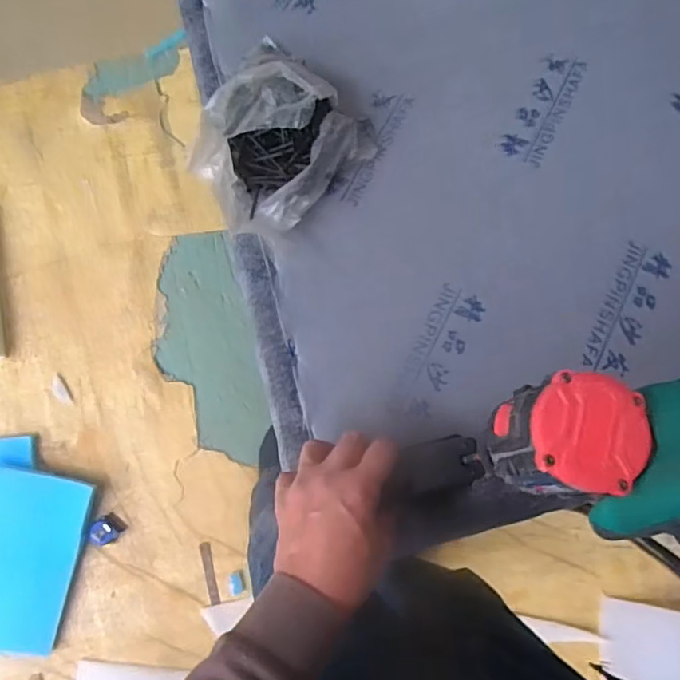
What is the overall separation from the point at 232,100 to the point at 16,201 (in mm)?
920

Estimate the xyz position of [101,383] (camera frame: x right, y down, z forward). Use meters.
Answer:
(-0.525, 0.096, 1.244)

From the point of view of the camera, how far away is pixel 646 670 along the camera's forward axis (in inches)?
45.93

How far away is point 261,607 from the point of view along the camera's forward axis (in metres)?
0.391

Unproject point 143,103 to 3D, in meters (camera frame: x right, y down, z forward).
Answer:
(-0.440, -0.529, 1.261)

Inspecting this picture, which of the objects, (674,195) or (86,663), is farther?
(86,663)

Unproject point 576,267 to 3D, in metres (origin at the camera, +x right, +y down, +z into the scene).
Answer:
(0.245, -0.075, 0.585)

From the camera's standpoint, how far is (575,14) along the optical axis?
0.654 metres

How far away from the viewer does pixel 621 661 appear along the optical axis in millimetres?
1190

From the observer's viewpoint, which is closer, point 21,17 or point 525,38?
point 525,38

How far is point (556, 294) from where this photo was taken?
577mm

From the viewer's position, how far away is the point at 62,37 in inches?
57.20

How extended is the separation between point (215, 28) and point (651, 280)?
0.538 meters

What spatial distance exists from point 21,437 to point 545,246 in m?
1.139

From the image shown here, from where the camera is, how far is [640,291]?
58.0 centimetres

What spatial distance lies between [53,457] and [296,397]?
36.56 inches

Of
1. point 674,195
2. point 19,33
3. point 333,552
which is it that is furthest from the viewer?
point 19,33

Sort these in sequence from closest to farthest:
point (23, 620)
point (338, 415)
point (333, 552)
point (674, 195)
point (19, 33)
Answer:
point (333, 552) → point (338, 415) → point (674, 195) → point (23, 620) → point (19, 33)

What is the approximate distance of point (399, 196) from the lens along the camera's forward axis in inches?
23.31

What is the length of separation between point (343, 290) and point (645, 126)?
1.283ft

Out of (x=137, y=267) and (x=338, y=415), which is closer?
(x=338, y=415)

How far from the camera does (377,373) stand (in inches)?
21.89

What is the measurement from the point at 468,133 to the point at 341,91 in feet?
0.486
